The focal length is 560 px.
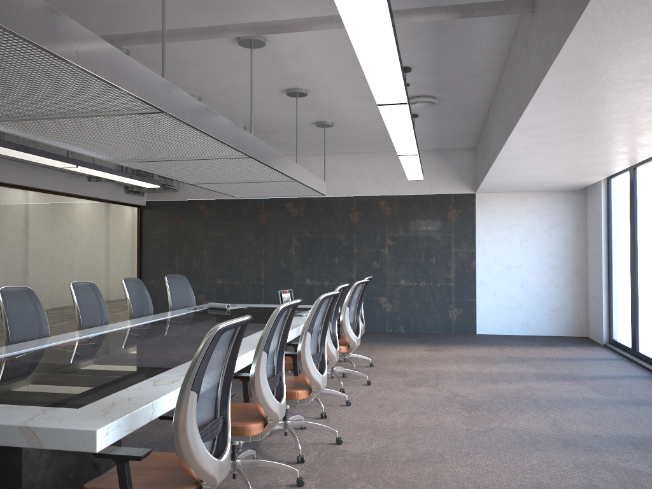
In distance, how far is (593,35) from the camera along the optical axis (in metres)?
2.87

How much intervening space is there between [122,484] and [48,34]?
6.18ft

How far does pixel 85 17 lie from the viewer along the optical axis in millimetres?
4552

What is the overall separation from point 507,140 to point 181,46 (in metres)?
3.21

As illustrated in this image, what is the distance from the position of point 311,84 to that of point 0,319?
541 cm

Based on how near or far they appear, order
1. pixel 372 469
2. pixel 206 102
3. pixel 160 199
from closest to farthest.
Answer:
pixel 372 469
pixel 206 102
pixel 160 199

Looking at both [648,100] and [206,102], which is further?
[206,102]

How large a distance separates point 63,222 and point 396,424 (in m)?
6.81

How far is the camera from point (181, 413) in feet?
7.40

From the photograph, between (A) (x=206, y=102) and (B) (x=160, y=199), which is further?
(B) (x=160, y=199)

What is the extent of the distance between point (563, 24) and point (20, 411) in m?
3.26

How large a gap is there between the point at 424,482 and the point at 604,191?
6.93m

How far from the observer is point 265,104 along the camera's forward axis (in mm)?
7175

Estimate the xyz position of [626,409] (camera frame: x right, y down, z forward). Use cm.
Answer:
(276, 152, 520)

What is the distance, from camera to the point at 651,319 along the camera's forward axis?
23.2 ft

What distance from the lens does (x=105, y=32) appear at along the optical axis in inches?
191

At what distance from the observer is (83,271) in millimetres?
9668

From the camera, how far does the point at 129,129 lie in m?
3.96

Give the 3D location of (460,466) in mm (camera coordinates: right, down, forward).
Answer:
(906, 1500, 3816)

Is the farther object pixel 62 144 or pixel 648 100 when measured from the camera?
pixel 62 144

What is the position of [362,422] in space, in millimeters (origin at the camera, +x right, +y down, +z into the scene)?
(313, 1520, 4822)

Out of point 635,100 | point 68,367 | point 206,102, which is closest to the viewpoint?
point 68,367

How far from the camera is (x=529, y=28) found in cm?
411
